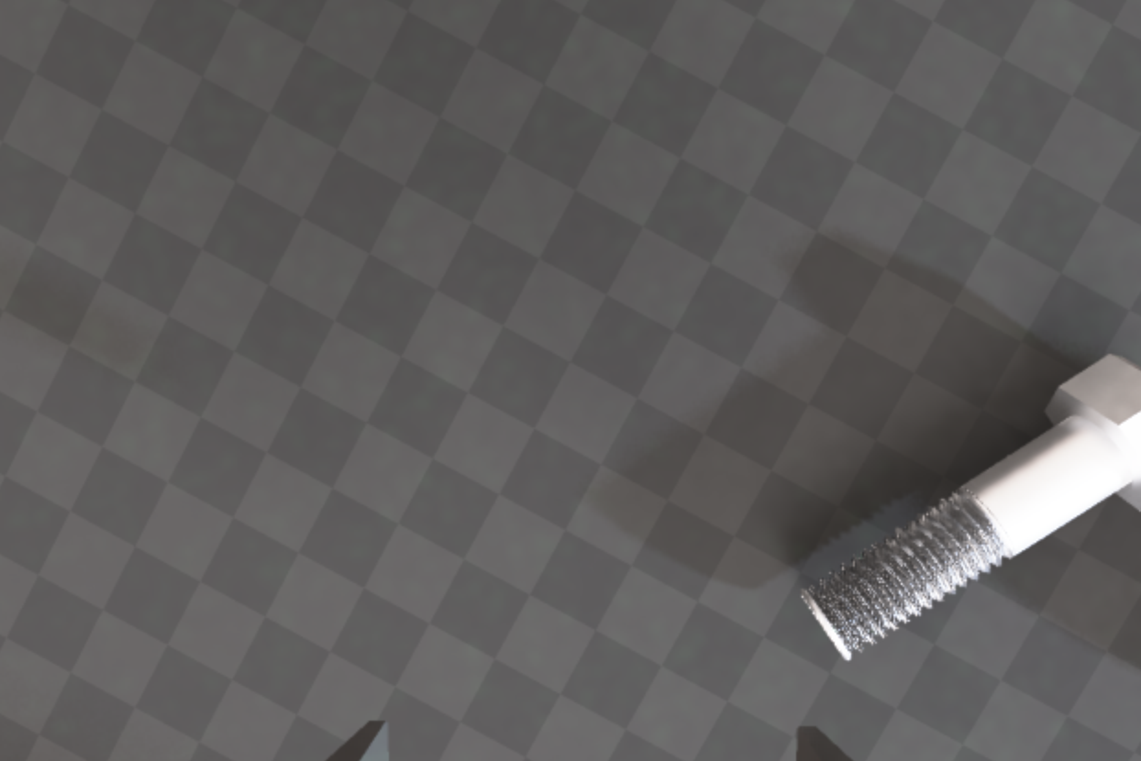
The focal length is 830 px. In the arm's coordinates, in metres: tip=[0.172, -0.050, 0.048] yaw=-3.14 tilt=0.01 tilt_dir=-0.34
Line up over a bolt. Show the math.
Bolt: pixel (1024, 497)
Where the gripper would land: (594, 630)
Error right in the picture ≈ 0.079 m
Error up in the picture ≈ 0.034 m
Picture right, in the arm's axes = (cos(yaw), sin(yaw)) = (cos(-3.14), sin(-3.14)) = (-1.000, -0.002)
Picture up, in the arm's axes = (-sin(yaw), cos(yaw)) = (0.002, -1.000)
Move = error right · picture right + error up · picture up = 0.079 · (-1.000, -0.002) + 0.034 · (0.002, -1.000) = (-0.079, -0.034) m
New position = tip + move = (0.172, -0.050) + (-0.079, -0.034) = (0.093, -0.084) m
Distance to move = √((-0.079)² + (-0.034)²) = 0.086 m
Lined up to begin with (within 0.02 m)? 0.086 ≥ 0.02, so no
